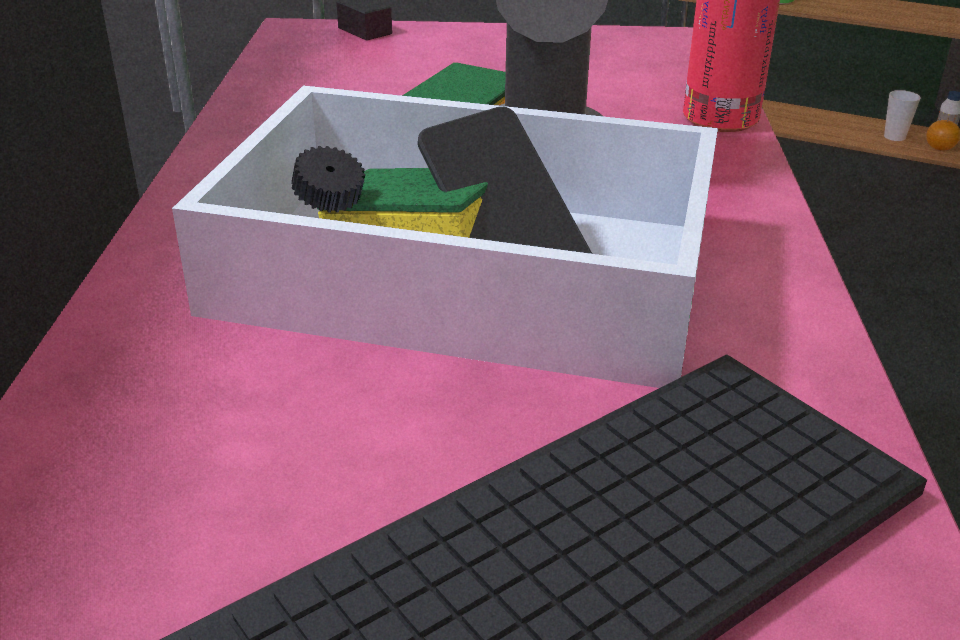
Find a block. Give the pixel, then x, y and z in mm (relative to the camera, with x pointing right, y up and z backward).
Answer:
(364,18), at (-118, 307, -1057)

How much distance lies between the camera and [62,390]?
580 mm

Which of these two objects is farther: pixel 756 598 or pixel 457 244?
pixel 457 244

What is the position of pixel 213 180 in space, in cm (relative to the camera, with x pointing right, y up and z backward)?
(-16.2, 8.5, -63.2)

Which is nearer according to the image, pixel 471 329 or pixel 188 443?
pixel 188 443

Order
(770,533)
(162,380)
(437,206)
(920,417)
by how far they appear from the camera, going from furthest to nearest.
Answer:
(920,417) → (437,206) → (162,380) → (770,533)

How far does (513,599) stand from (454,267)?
0.204 meters

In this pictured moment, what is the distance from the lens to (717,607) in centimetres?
43.7

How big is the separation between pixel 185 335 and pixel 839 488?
379 mm

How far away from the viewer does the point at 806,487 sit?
0.494 meters

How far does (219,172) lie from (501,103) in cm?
30.7

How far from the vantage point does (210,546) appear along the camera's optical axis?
19.01 inches

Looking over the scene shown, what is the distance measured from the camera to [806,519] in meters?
0.477

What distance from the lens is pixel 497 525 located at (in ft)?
1.548

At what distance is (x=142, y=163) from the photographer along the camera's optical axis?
7.820 ft

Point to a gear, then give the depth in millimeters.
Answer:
(327, 179), 645 millimeters

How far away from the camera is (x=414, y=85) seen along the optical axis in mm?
968

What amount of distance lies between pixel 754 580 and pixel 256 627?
212 millimetres

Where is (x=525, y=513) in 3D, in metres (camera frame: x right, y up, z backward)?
(0.021, -0.089, -0.478)
